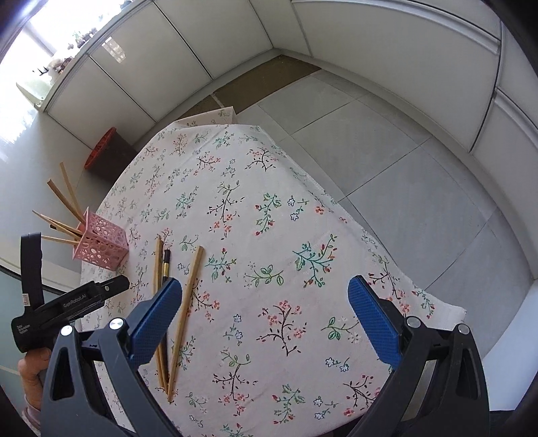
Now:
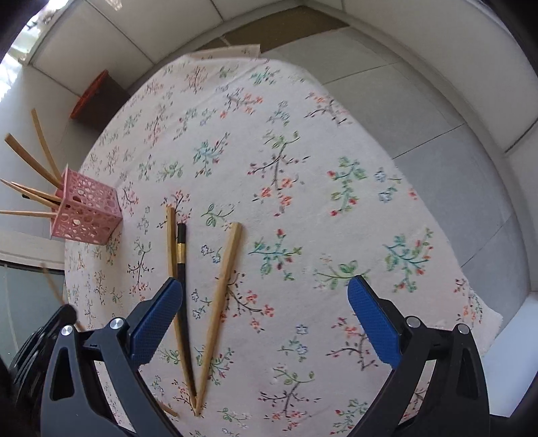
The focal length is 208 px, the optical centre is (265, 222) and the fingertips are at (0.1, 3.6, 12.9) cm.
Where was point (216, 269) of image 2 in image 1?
[186, 278]
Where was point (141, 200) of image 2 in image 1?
[142, 236]
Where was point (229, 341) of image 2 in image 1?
[192, 330]
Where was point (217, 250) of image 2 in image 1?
[187, 266]
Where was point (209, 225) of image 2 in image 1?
[183, 249]
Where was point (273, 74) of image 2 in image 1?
[229, 137]
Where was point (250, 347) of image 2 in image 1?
[205, 334]
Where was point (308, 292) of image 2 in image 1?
[241, 290]
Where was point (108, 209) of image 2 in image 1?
[118, 243]
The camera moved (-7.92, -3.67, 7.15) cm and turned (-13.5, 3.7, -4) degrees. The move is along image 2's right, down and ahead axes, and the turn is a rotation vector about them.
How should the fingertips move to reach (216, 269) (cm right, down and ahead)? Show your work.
Match in image 1: (186, 278)
Lens distortion: too large to triangulate
Depth by eye ≈ 18.4 cm
Right of the camera ≈ -4.5 cm
Down from the camera ≈ 4.3 cm
Offset = (right, down, depth) - fingertips = (-4.5, 4.3, 18.4) - (0.1, 3.6, 12.9) = (-4.6, 0.7, 5.5) cm
If I closed now, would that point be between the fingertips? no
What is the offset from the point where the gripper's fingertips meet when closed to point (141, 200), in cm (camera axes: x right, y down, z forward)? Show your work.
Match in image 1: (142, 236)
Lens distortion: too large to triangulate
Depth by eye ≈ 23.7 cm
Right of the camera ≈ -16.3 cm
Down from the camera ≈ -2.9 cm
Offset = (right, down, depth) - fingertips = (-16.3, -2.9, 23.7) - (0.1, 3.6, 12.9) = (-16.4, -6.5, 10.8) cm
If I closed now, would that point be between the fingertips? no
